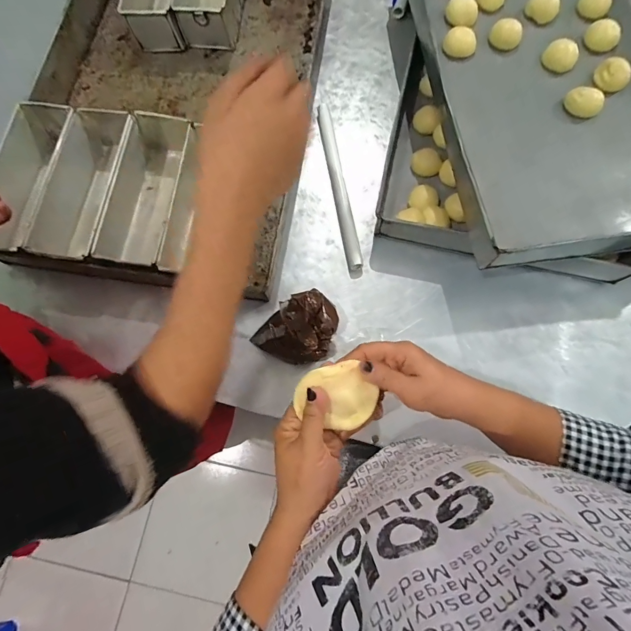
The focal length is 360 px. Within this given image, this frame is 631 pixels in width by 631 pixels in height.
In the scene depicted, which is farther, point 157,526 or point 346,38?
point 157,526

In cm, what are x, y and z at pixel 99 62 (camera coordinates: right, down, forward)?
(-38.2, -44.9, 64.4)

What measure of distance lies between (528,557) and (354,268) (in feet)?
1.383

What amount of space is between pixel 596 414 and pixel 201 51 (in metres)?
0.842

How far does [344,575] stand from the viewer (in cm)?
21.7

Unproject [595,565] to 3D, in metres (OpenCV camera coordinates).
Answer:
(0.107, 0.095, 0.139)

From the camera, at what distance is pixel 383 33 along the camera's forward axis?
0.665 meters

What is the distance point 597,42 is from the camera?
563mm

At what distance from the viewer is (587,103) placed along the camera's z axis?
50.8 centimetres

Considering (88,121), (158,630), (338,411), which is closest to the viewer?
(338,411)

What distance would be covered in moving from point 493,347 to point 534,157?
0.280m

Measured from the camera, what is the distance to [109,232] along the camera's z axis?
1.822 feet

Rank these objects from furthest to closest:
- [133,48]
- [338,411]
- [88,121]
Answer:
1. [133,48]
2. [88,121]
3. [338,411]

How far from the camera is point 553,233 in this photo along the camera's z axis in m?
0.501

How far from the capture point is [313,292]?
473mm

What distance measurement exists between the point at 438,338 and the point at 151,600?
52.65 inches

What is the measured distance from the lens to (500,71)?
0.540m

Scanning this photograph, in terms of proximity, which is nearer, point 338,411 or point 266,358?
point 338,411

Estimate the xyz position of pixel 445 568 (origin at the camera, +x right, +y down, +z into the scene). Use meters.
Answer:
(0.060, 0.118, 0.169)

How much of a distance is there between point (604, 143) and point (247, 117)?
541 millimetres

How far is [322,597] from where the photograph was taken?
0.219 meters

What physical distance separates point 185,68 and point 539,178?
1.995 ft

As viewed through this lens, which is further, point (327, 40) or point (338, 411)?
point (327, 40)
